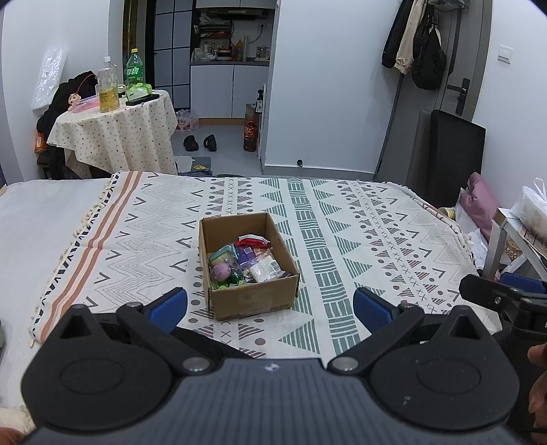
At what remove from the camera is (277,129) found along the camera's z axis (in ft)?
5.67

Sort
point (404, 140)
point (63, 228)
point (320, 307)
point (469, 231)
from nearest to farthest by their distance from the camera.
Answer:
point (320, 307) → point (63, 228) → point (469, 231) → point (404, 140)

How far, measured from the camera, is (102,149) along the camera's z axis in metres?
0.83

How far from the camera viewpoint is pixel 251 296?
1.376 ft

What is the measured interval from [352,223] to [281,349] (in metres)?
0.46

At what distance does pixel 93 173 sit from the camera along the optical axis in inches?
45.73

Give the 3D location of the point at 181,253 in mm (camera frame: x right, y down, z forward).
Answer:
(-217, 63, 587)

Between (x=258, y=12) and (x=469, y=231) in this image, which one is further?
(x=258, y=12)

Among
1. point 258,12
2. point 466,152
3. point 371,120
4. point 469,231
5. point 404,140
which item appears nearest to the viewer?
point 469,231

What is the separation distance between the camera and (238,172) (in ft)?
6.35

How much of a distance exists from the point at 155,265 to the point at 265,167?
4.886 feet

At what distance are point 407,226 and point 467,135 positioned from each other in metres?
0.59

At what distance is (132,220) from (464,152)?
1.31 meters

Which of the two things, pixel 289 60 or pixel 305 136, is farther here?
pixel 305 136

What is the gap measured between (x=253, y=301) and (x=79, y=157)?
2.973 ft

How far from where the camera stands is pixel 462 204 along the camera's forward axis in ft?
2.53

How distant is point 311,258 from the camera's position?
61.6 cm

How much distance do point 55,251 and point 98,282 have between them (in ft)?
0.74

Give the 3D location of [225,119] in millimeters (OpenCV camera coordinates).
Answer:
(-535, -1271, 2785)

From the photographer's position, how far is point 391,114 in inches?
65.36

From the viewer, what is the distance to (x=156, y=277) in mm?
518

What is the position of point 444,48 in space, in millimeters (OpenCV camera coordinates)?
(1028, -1060, 943)

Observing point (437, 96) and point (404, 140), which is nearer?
point (437, 96)
